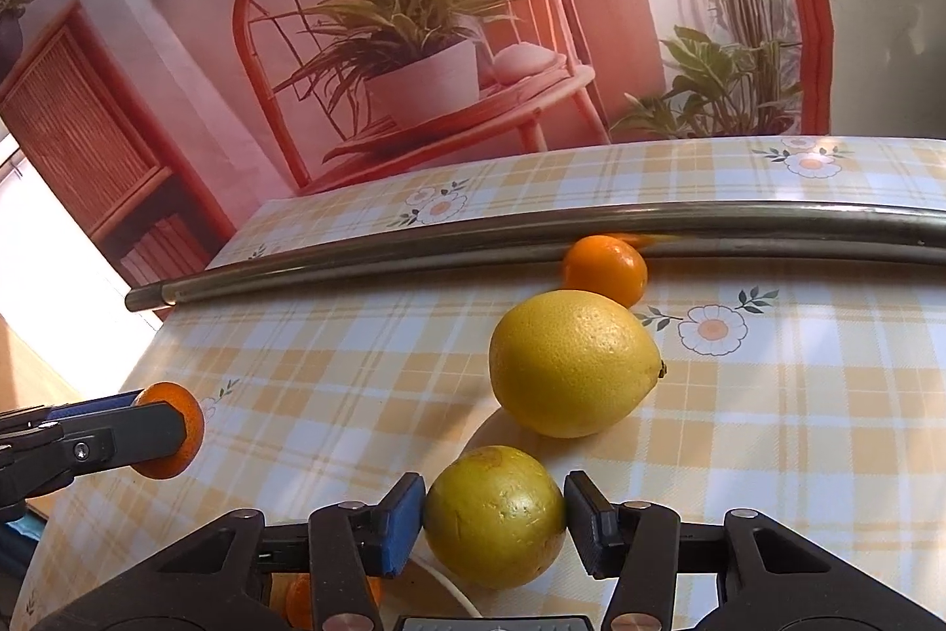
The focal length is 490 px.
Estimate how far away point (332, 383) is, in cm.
26.9
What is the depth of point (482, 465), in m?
0.128
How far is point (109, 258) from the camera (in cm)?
53.5
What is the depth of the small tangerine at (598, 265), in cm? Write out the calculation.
True size ≈ 4.0 cm
Edges: (565, 255), (647, 280)
Size in pixels = √((647 - 565)² + (280 - 255)²) = 86 px
Depth = focal length · true size / size in pixels = 490 · 4.0 / 86 = 22.8 cm
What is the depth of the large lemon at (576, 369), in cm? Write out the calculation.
True size ≈ 5.6 cm
Edges: (514, 307), (624, 418)
Size in pixels = √((624 - 514)² + (418 - 307)²) = 156 px
Depth = focal length · true size / size in pixels = 490 · 5.6 / 156 = 17.6 cm
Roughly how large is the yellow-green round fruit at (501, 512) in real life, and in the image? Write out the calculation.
True size ≈ 3.8 cm
Edges: (445, 566), (546, 470)
Size in pixels = √((546 - 445)² + (566 - 470)²) = 139 px
